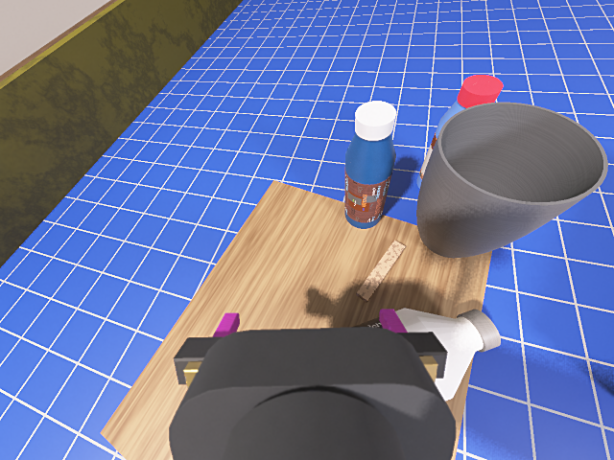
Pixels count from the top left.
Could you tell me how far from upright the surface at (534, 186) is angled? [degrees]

4°.

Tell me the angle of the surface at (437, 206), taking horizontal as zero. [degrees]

87°.

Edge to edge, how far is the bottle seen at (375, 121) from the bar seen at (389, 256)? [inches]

1.2 inches.

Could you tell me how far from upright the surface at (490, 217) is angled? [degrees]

1°.

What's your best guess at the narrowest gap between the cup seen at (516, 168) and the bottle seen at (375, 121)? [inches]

1.0 inches.

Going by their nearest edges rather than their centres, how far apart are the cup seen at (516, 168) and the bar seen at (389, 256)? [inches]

0.8 inches.

